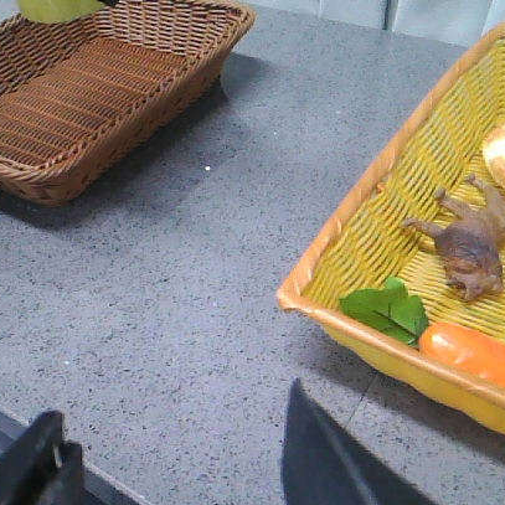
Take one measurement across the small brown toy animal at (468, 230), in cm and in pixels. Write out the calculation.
Real size ≈ 7.5 cm
Opposite edges: (438, 191), (502, 275)
Apparent size = sqrt((502 - 438)^2 + (275 - 191)^2) = 106 px
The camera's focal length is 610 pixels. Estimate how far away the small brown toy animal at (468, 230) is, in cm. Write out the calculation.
Distance from the camera = focal length * real size / apparent size = 610 * 7.5 / 106 = 43.2 cm
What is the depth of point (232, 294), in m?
0.450
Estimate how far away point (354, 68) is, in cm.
67.6
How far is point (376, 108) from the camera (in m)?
0.616
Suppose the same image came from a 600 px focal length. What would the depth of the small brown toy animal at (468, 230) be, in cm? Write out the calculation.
Distance from the camera = focal length * real size / apparent size = 600 * 7.5 / 106 = 42.5 cm
